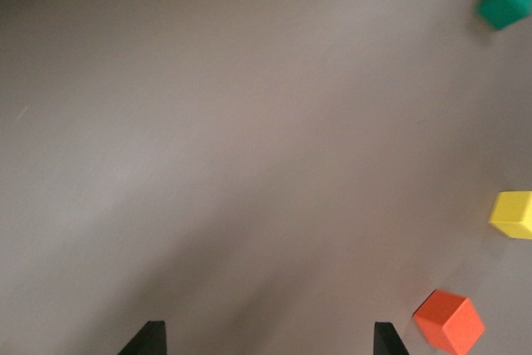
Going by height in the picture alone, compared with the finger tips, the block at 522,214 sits higher.
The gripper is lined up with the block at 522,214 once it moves 303 millimeters to the right and 14 millimeters up.
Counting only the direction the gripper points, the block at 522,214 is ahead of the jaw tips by 287 millimeters.
